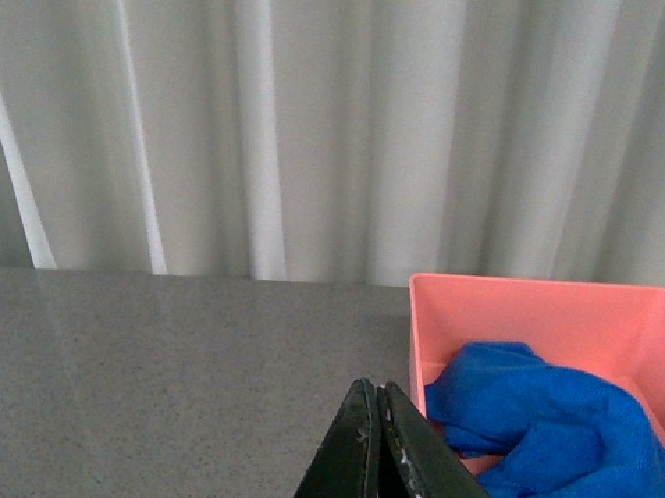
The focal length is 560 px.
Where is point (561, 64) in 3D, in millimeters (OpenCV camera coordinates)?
(232, -187, 576)

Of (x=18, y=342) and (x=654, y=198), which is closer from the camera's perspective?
(x=18, y=342)

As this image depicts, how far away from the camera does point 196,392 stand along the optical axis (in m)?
0.532

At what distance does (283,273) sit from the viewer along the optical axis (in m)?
0.726

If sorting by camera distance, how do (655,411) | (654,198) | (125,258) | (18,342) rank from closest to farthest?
(655,411) → (18,342) → (654,198) → (125,258)

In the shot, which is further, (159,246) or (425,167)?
(159,246)

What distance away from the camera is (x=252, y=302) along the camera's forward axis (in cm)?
68.2

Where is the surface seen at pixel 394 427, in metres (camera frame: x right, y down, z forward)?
(0.009, 0.027, 0.083)

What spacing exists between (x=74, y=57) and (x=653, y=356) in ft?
2.272

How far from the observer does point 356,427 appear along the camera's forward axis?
82 millimetres

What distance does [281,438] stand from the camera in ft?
1.586

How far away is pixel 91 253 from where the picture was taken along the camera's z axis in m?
0.756

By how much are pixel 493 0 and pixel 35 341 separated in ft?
2.001

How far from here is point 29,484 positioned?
1.415 feet

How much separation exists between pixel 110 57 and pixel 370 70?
0.298 m

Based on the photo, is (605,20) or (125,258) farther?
(125,258)

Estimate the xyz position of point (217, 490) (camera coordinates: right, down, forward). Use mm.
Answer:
(-92, 194, 432)

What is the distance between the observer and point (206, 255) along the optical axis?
75.0 cm

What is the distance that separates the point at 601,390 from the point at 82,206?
0.634 m

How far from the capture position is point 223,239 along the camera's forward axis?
753 millimetres

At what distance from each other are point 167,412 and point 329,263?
303mm

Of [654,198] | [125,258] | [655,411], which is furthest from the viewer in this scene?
[125,258]

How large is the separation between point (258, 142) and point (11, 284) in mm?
377
